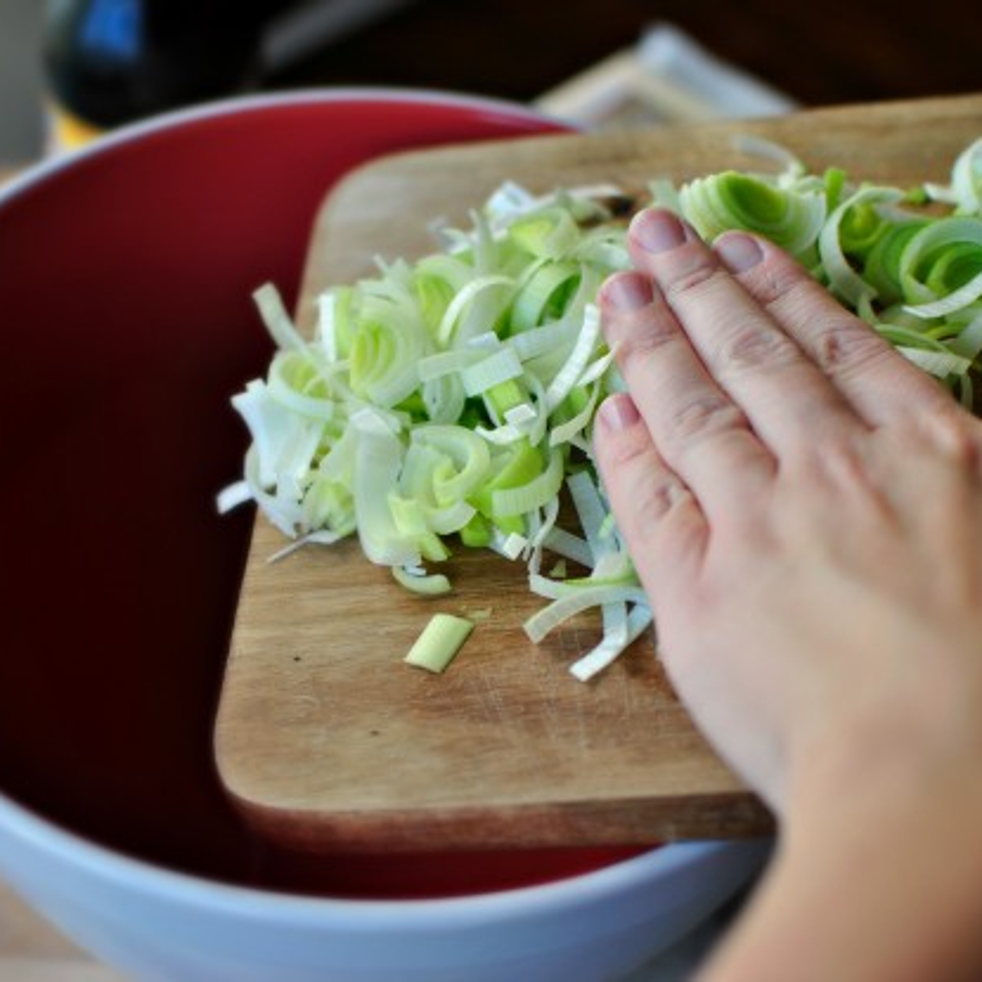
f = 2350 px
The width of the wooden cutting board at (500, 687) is 0.218 m.
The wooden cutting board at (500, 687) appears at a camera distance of 0.579 m.
